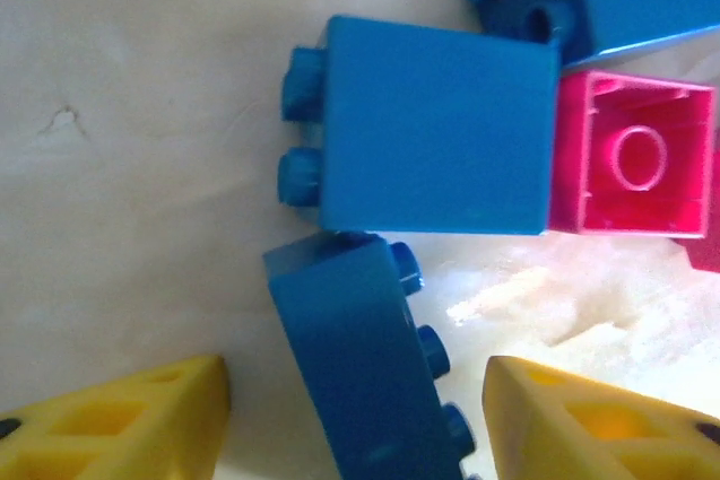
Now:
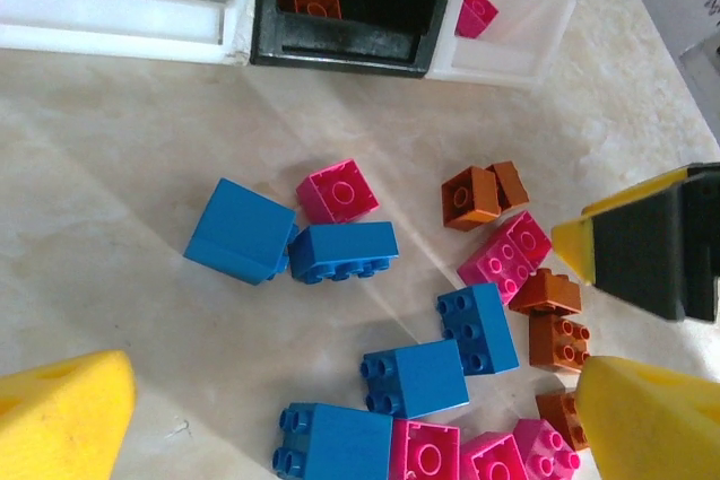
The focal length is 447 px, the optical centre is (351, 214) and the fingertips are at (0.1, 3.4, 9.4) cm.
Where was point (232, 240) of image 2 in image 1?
out of view
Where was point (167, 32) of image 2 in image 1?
out of view
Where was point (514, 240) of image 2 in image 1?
out of view
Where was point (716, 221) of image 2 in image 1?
out of view
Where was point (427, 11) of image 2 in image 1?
out of view
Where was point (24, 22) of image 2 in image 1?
out of view
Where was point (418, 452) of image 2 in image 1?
[613, 143]
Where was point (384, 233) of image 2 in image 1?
out of view
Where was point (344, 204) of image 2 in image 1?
out of view
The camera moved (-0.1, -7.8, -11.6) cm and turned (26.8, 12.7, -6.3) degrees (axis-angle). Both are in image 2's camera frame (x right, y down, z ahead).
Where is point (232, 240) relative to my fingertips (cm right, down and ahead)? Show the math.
Same point in image 1: out of view, so can't triangulate
Depth by eye: about 19.3 cm
Right of the camera = (x - centre x) * depth / focal length = (232 - 351) * 19.3 / 447 = -5.1 cm
Down from the camera = (y - centre y) * depth / focal length = (240 - 214) * 19.3 / 447 = 1.1 cm
From the fingertips = (right, down, depth) - fingertips = (-5.1, 1.1, 19.3) - (0.1, 3.4, 9.4) = (-5.2, -2.3, 9.9) cm
If I closed now, would that point be between the fingertips? no
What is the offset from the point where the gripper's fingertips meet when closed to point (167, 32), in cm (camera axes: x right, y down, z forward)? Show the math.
Same point in image 1: out of view, so can't triangulate
Depth by eye: about 20.9 cm
Right of the camera: about -8.7 cm
Down from the camera: about -8.7 cm
From the fingertips = (right, down, depth) - fingertips = (-8.7, -8.7, 20.9) - (0.1, 3.4, 9.4) = (-8.8, -12.1, 11.5) cm
If I closed now, would that point be between the fingertips? no
